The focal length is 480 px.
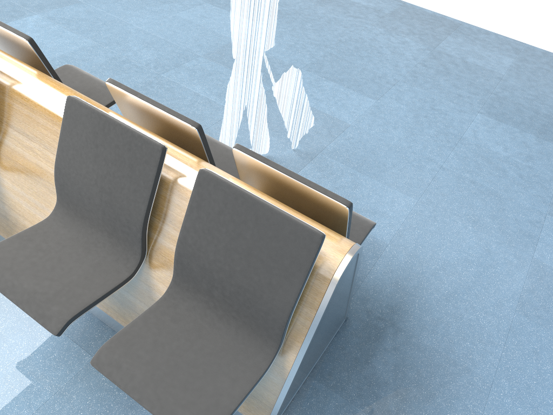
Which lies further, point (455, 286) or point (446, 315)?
point (455, 286)

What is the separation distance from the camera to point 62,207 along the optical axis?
2.04m

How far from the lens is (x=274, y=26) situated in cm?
259

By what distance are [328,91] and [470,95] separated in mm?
1337

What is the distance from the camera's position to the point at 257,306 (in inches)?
64.4

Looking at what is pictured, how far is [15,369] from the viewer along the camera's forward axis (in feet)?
6.35

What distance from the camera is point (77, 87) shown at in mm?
2780

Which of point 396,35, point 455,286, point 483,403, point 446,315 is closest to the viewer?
point 483,403

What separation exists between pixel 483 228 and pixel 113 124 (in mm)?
2283

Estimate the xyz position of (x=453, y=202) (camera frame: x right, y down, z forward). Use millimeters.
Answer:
(1154, -33, 3126)

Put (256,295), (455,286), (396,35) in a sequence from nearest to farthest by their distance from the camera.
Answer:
(256,295) → (455,286) → (396,35)

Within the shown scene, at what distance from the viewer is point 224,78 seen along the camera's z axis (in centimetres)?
391

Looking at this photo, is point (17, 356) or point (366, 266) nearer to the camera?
point (17, 356)

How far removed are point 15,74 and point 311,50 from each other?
298cm

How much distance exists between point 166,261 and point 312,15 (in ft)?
13.4

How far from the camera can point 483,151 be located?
364 cm

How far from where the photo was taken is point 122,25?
4.37 meters

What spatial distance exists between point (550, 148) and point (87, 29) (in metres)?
4.01

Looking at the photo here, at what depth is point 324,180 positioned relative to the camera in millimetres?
3107

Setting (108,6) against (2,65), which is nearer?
(2,65)

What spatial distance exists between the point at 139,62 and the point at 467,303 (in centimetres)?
305

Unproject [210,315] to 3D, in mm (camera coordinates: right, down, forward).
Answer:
(-245, 399, 1775)

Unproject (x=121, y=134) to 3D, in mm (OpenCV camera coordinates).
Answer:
(-567, -265, 1747)
